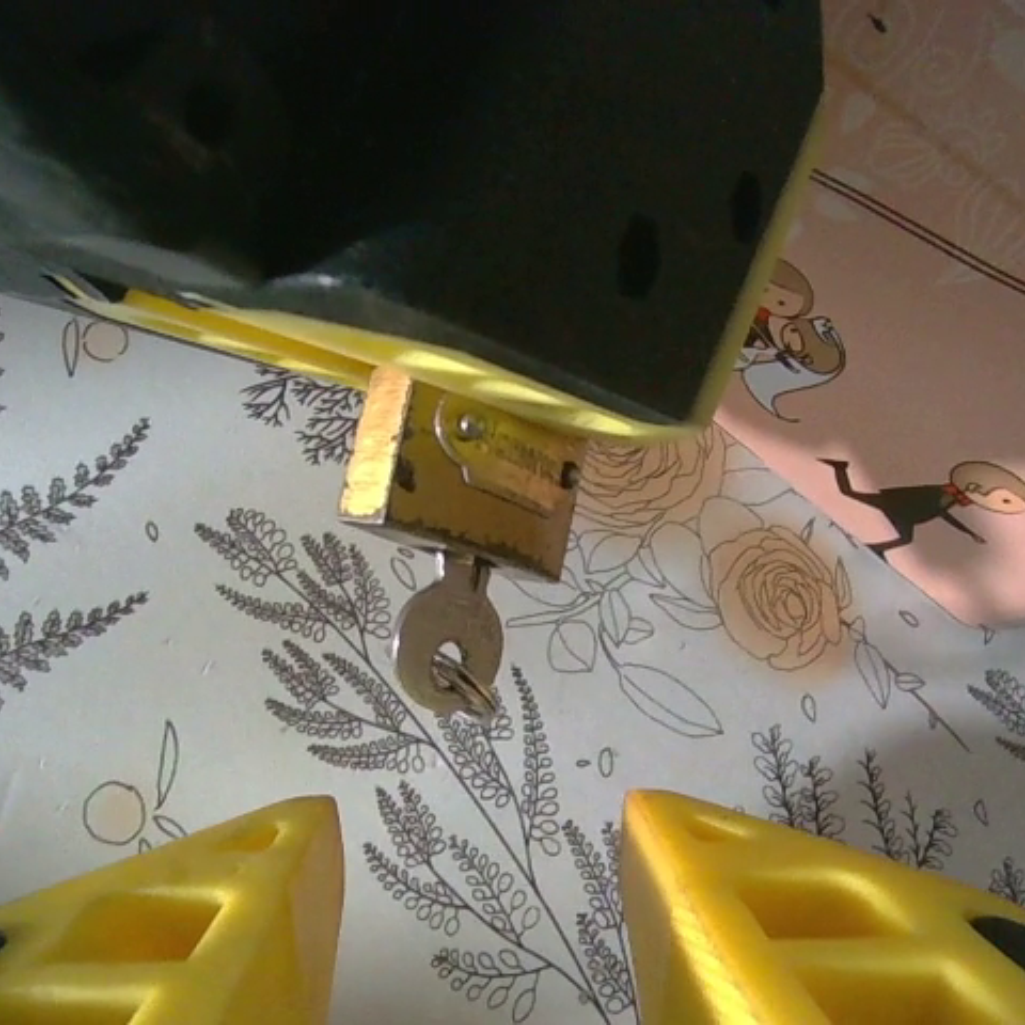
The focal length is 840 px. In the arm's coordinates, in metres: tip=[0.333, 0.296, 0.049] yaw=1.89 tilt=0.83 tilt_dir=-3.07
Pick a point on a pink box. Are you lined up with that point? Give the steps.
Pink box: at (942, 383)
Spot straight below the gripper: (419, 828)
Offset right in the picture ≈ 0.072 m
Offset up in the picture ≈ 0.062 m
Picture right, in the arm's axes = (cos(yaw), sin(yaw)) = (cos(1.89), sin(1.89)) = (-0.314, 0.949)
Picture up, in the arm's axes = (-sin(yaw), cos(yaw)) = (-0.949, -0.314)
Move = offset right × picture right + offset up × picture up = 0.072 × (-0.314, 0.949) + 0.062 × (-0.949, -0.314) = (-0.081, 0.049) m
Target = tip + move = (0.333, 0.296) + (-0.081, 0.049) = (0.252, 0.345) m
Length of the move = √((-0.081)² + 0.049²) = 0.095 m
Lined up (within 0.02 m)? 0.095 ≥ 0.02, so no
